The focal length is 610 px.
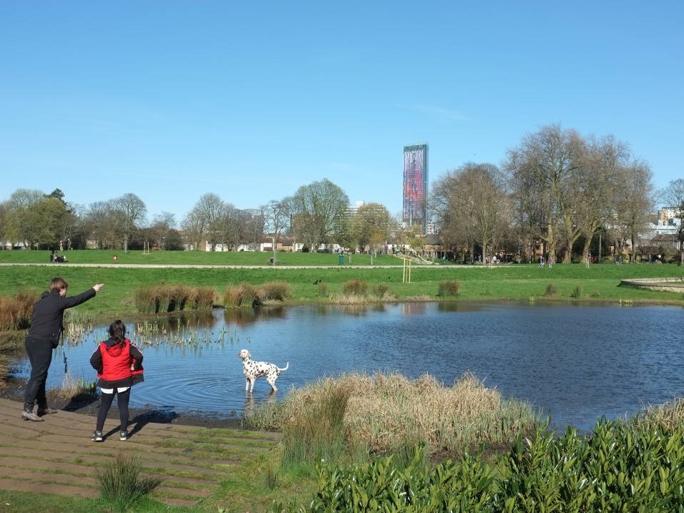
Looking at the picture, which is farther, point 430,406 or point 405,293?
point 405,293

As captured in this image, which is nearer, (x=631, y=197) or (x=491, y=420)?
(x=491, y=420)

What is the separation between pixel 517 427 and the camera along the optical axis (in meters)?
9.56

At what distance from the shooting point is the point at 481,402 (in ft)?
32.3

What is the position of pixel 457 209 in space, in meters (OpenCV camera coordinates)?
(13.92, -5.60, 73.95)

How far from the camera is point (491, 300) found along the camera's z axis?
3756cm

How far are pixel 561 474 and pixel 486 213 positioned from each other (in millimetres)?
67565

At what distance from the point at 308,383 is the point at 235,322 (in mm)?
14115

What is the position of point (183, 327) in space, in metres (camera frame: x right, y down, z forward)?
(-5.91, 2.64, 22.64)

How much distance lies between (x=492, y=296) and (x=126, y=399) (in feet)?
111

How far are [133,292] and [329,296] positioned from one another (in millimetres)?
10611

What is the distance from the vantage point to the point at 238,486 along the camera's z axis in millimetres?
6500

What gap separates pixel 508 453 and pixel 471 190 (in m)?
71.1

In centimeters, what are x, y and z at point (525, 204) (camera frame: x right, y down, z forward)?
(2016, -566, 6759)

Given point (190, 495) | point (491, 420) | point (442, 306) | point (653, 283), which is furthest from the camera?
point (653, 283)

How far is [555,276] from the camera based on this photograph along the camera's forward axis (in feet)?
181

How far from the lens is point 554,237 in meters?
69.5

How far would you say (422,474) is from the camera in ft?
17.6

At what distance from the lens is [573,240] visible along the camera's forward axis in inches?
2641

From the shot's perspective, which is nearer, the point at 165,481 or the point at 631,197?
the point at 165,481

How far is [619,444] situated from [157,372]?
36.8 feet

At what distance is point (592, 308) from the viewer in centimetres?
3397

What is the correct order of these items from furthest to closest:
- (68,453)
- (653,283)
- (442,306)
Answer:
(653,283), (442,306), (68,453)
